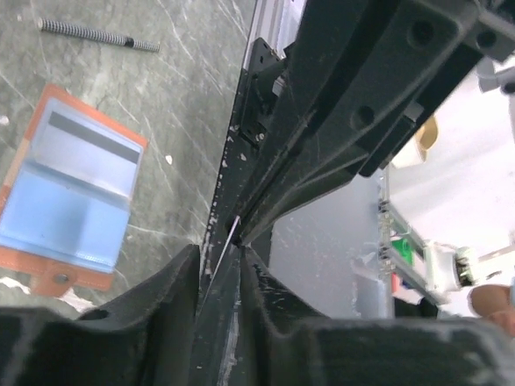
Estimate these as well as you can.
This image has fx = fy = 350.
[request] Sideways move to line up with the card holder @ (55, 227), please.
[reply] 0.144 m left
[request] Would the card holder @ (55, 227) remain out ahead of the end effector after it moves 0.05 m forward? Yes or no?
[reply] Yes
